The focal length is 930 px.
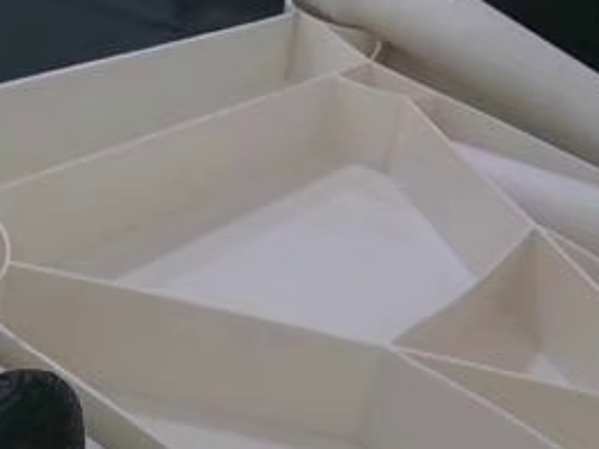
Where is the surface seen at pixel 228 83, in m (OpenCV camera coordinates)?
(-0.028, -0.055, 0.377)

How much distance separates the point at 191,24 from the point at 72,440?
16.03 inches

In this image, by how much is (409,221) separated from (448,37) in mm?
93

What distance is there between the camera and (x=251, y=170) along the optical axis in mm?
346

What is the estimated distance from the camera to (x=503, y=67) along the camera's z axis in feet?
1.256

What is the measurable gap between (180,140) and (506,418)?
6.09 inches

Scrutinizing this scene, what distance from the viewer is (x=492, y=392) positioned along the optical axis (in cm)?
22.6

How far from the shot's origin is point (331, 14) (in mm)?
423

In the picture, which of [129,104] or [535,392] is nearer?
[535,392]

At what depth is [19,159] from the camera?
0.928 feet

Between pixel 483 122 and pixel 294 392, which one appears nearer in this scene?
pixel 294 392

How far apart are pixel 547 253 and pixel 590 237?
0.117 feet

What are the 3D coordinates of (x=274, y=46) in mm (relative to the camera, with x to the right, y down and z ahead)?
(-10, -75, 407)

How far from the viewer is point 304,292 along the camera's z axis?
29.1cm

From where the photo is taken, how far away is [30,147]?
28.7 centimetres

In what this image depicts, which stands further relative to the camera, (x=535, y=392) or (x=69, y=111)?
(x=69, y=111)

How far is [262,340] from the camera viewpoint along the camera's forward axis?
228 mm

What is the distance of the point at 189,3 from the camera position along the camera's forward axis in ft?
1.679

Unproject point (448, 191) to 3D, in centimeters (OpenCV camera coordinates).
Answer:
(5.4, -1.1, 33.6)

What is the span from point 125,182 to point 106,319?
7.9cm

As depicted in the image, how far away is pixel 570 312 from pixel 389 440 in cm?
8.6
